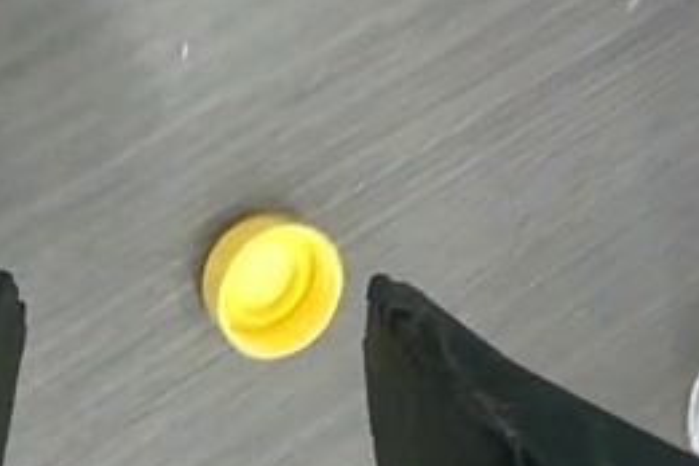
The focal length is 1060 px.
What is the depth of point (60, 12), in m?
0.206
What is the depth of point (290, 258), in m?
0.236
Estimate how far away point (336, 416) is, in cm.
26.2
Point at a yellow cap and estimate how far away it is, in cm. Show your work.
Pixel: (271, 271)
Edge pixels: (238, 350), (302, 223)
Size in the image = √((302 − 238)² + (350 − 223)²) = 142 px
True size ≈ 3.2 cm
Depth = focal length × true size ÷ size in the image = 1060 × 3.2 ÷ 142 = 23.9 cm
